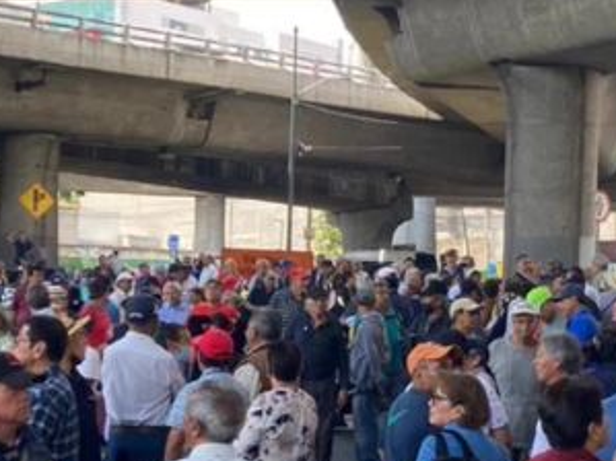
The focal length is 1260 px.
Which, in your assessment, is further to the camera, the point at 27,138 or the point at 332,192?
the point at 332,192

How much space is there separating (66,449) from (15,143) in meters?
30.7

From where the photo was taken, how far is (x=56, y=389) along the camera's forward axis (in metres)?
6.62

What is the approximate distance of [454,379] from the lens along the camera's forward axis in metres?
4.91

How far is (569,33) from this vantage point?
1987 centimetres

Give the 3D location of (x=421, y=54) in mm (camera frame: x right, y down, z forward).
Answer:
(2130, -3276, 23772)

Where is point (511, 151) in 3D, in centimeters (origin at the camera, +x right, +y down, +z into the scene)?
(366, -143, 2258)

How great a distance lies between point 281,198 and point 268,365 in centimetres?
4301

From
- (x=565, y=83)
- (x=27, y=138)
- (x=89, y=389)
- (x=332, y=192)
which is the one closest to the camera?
(x=89, y=389)

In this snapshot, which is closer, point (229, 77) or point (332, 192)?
point (229, 77)

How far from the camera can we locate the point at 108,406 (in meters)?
8.11

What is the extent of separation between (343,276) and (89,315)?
962 cm

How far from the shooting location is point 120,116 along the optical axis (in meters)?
36.8

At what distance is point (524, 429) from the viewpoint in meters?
8.46

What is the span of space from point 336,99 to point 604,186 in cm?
1208

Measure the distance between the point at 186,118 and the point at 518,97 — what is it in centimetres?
1769

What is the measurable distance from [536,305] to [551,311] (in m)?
0.51

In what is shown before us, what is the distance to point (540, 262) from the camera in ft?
72.2

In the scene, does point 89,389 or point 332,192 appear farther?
point 332,192

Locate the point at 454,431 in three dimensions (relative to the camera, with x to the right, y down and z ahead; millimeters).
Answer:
(555, 765, 4753)

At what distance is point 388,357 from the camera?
37.6 ft

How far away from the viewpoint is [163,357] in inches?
319

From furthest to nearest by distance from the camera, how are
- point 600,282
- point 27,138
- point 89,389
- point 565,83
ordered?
point 27,138, point 565,83, point 600,282, point 89,389
